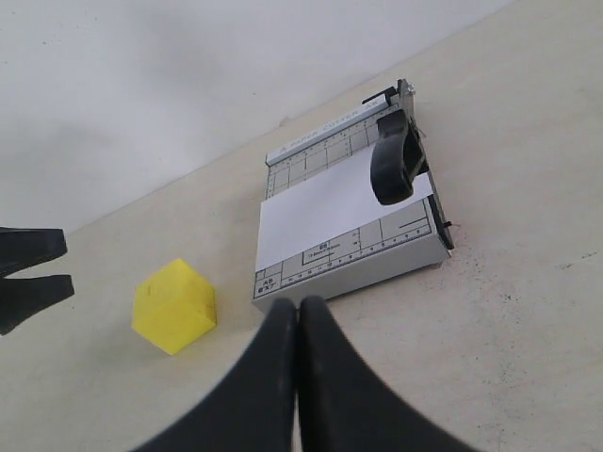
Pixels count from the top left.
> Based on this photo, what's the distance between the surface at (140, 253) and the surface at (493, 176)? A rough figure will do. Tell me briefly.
Just about 20 in.
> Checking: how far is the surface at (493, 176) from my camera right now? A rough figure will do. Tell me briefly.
Maybe 16 in.
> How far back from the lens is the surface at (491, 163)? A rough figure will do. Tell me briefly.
17 in, roughly.
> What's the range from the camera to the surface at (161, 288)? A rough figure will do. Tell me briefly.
Approximately 19 in.
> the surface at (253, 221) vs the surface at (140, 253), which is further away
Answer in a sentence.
The surface at (140, 253) is more distant.
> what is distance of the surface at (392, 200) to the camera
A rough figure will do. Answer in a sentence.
The depth is 9 in.
